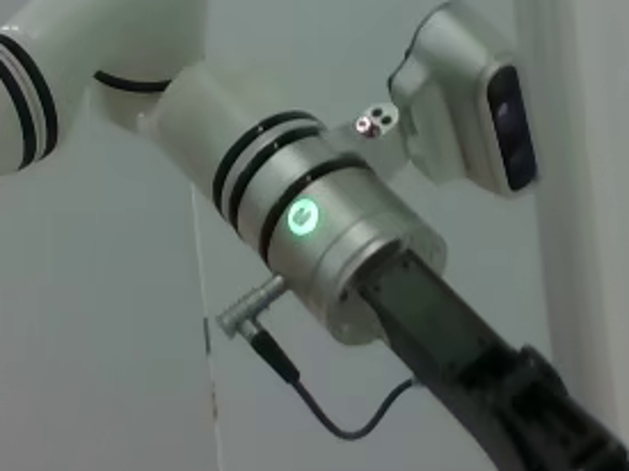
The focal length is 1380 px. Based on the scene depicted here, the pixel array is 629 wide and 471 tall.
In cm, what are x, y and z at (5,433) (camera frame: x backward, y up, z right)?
(-157.1, -22.2, -34.7)

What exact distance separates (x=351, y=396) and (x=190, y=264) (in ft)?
0.772

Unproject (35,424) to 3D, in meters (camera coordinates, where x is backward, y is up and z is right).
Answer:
(-1.573, -0.212, -0.314)

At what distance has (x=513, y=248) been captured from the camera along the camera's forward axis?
1.536 meters

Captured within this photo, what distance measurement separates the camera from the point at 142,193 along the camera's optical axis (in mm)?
1557

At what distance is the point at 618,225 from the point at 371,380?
1.190 ft

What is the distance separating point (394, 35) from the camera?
1516 mm

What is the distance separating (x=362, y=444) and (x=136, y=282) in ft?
1.029

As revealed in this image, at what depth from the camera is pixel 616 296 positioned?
4.555 feet

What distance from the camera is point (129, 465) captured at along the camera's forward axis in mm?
1580

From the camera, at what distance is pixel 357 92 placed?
1.524 metres

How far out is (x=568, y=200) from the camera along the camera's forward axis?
4.949 feet

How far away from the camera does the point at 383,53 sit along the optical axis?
151.8cm

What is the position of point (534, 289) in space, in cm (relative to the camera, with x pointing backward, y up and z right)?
(-154.1, -5.9, 24.4)

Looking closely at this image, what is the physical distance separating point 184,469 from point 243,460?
0.069 meters

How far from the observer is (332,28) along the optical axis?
1517 mm
